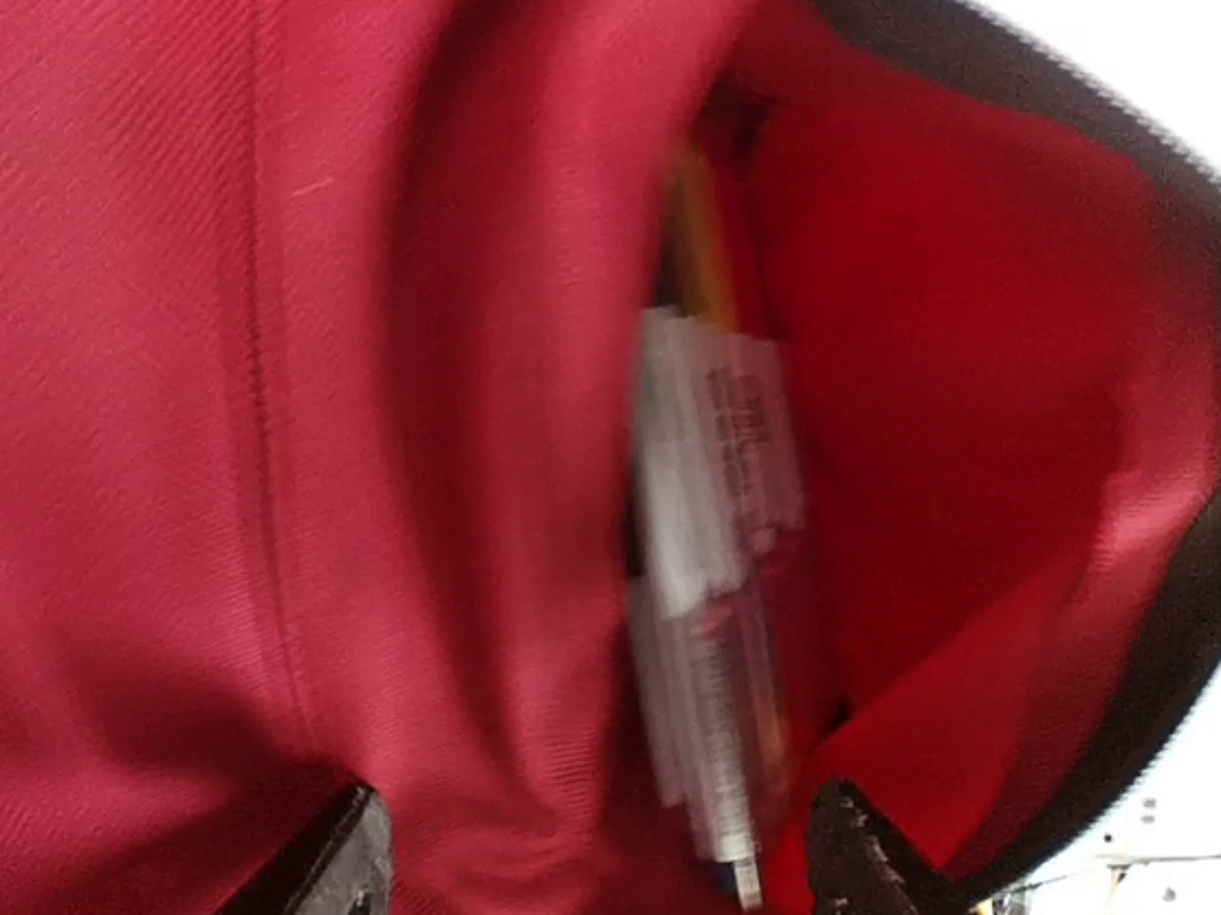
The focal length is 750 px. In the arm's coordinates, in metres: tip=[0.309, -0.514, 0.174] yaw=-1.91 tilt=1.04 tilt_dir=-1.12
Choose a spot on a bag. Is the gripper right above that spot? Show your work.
Bag: pixel (291, 203)
Going straight down, the gripper lands at: (552, 802)
Error right in the picture ≈ -0.047 m
Error up in the picture ≈ 0.076 m
Picture right, in the arm's axes = (cos(yaw), sin(yaw)) = (cos(-1.91), sin(-1.91)) = (-0.333, -0.943)
Picture up, in the arm's axes = (-sin(yaw), cos(yaw)) = (0.943, -0.333)
Move = error right × picture right + error up × picture up = -0.047 × (-0.333, -0.943) + 0.076 × (0.943, -0.333) = (0.087, 0.019) m
Target = tip + move = (0.309, -0.514) + (0.087, 0.019) = (0.396, -0.495) m
Length of the move = √(0.087² + 0.019²) = 0.089 m
Lined up (within 0.02 m)? 0.089 ≥ 0.02, so no
